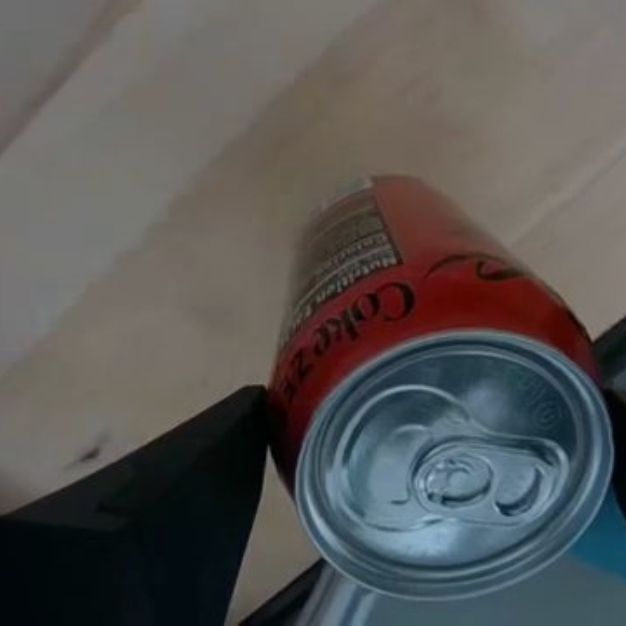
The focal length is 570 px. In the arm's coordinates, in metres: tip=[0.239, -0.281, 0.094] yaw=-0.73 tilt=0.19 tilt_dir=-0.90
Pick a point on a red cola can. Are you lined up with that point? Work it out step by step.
Red cola can: pixel (426, 348)
Going straight down, the gripper lands at: (447, 416)
Error right in the image ≈ -0.008 m
Error up in the image ≈ 0.022 m
Image right, in the arm's axes = (cos(yaw), sin(yaw)) = (cos(-0.73), sin(-0.73)) = (0.745, -0.667)
Image up, in the arm's axes = (-sin(yaw), cos(yaw)) = (0.667, 0.745)
Move = error right * image right + error up * image up = -0.008 * (0.745, -0.667) + 0.022 * (0.667, 0.745) = (0.009, 0.022) m
Goal = tip + move = (0.239, -0.281) + (0.009, 0.022) = (0.248, -0.259) m
Length of the move = sqrt(0.009^2 + 0.022^2) = 0.024 m
Lined up (within 0.02 m)? 0.024 >= 0.02, so no
